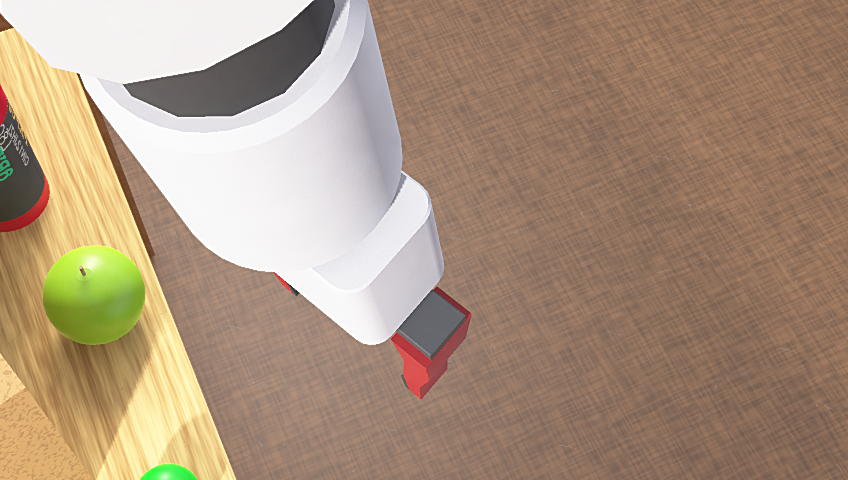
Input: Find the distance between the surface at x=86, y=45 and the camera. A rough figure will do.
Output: 176 mm.
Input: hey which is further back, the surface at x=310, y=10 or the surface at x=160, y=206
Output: The surface at x=160, y=206.
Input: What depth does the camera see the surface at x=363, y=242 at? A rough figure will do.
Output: 315 mm.
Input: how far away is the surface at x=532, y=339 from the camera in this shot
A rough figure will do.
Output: 1716 mm.
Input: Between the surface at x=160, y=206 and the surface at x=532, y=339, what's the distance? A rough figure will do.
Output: 575 mm.
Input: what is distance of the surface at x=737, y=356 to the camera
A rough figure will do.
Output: 1709 mm.
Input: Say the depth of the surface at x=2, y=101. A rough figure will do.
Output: 801 mm.
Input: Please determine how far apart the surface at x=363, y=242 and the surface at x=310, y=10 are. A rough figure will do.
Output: 95 mm.
